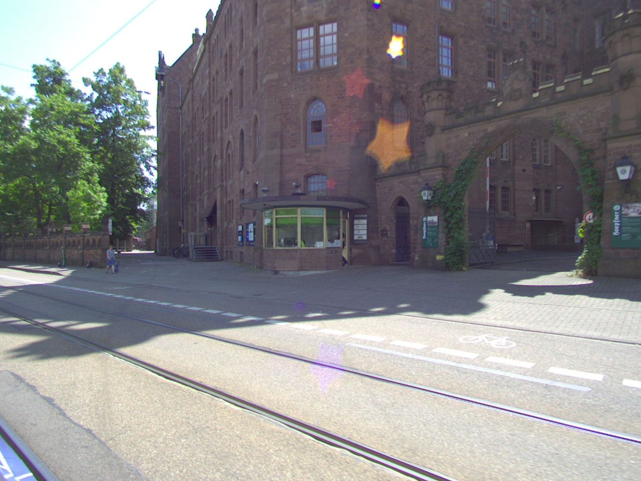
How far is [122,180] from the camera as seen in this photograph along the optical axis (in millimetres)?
42197

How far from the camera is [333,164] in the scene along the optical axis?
1992 centimetres

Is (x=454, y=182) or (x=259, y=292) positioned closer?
(x=259, y=292)

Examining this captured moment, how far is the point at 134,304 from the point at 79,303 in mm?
1738

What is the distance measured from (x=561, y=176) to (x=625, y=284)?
17.9m

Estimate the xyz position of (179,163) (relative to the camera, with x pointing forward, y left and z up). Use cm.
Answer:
(5436, 1912, 1019)

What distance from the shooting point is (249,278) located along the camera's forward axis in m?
17.1

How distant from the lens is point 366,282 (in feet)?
46.1

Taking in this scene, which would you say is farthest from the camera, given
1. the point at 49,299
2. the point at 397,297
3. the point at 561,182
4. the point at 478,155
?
the point at 561,182

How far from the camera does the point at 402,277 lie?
14.8m

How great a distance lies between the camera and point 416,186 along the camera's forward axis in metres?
17.5

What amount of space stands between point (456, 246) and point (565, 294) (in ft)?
19.2

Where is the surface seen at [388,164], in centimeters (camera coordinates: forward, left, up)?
(1863, -312, 339)

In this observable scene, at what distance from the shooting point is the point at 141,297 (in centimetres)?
1244

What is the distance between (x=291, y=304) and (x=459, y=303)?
4.18 meters

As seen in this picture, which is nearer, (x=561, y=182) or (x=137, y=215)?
(x=561, y=182)

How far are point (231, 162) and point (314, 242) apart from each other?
1323 centimetres

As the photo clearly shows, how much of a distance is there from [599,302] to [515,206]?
1651 cm

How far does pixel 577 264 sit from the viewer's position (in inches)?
600

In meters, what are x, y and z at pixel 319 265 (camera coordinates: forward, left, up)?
(16.94, 0.06, -1.04)

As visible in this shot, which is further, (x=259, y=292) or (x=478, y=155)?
(x=478, y=155)

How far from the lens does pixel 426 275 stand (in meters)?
15.0

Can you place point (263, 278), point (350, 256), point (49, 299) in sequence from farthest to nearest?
point (350, 256)
point (263, 278)
point (49, 299)
